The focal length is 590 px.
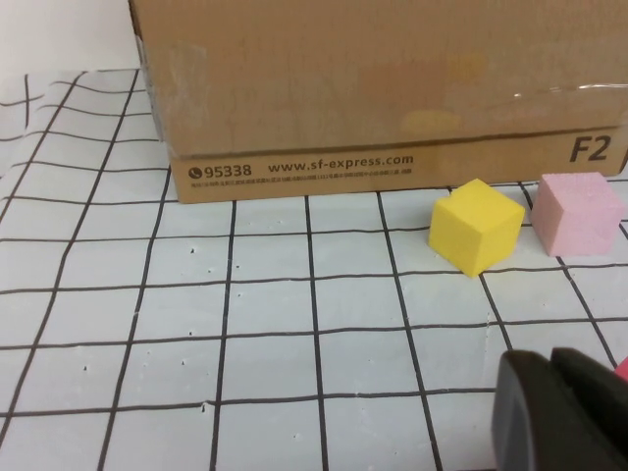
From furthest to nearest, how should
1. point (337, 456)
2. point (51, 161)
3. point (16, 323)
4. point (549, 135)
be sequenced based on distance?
point (51, 161) > point (549, 135) > point (16, 323) > point (337, 456)

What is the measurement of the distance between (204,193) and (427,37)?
169 mm

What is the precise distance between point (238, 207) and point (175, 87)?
0.294 feet

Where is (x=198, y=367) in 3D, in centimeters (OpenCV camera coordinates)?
(-5.6, 6.2, 29.5)

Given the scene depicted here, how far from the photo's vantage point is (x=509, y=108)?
1.187 ft

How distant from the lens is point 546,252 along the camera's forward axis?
0.35m

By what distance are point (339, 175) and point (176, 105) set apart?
11.1 cm

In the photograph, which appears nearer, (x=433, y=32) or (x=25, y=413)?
(x=25, y=413)

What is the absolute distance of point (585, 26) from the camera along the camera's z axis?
328 millimetres

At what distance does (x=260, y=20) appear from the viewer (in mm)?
316

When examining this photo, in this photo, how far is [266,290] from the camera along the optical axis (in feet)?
1.09

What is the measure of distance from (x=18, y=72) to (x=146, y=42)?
29.2cm

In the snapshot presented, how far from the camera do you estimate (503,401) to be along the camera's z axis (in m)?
0.11

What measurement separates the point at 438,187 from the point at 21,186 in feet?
0.93

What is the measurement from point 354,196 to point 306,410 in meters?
0.17

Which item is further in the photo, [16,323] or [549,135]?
[549,135]

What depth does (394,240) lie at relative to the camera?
36.4 cm

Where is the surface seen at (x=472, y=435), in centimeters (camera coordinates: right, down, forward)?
(7.2, 8.6, 26.5)

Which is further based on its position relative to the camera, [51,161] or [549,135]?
[51,161]

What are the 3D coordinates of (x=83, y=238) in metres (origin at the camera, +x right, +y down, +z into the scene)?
(-0.141, -0.002, 0.371)

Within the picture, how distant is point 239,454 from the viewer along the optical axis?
26.0cm

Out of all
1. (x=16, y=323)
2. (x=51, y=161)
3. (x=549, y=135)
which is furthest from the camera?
(x=51, y=161)

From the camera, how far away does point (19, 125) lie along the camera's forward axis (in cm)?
50.7
